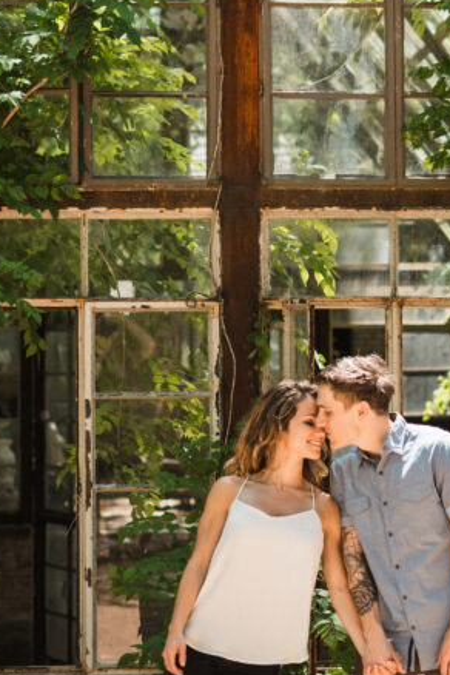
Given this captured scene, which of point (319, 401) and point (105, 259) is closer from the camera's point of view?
point (319, 401)

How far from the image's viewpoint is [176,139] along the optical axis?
7.45 meters

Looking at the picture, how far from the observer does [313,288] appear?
292 inches

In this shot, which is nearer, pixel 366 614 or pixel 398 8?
pixel 366 614

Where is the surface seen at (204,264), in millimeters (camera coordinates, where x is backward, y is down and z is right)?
(-7416, -365, -103)

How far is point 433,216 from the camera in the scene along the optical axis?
7.46 meters

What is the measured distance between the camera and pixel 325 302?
7435 millimetres

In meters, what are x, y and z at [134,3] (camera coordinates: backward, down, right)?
(-7.14, -1.60, -0.43)

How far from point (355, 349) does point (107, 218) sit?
18.9ft

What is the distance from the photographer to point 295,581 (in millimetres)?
5276

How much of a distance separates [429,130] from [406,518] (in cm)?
272

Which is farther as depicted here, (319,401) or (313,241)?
(313,241)

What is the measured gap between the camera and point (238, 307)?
7.37 m

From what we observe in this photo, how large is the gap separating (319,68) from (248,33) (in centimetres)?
40

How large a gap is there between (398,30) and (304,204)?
103 centimetres

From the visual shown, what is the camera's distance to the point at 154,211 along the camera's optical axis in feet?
24.3

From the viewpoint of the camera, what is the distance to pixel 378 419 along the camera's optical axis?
526 centimetres

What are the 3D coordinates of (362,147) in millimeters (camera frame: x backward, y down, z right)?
(-7493, -966, 699)

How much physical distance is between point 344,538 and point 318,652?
2.35m

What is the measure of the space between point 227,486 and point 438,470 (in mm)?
750

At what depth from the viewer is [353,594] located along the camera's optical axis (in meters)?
5.41
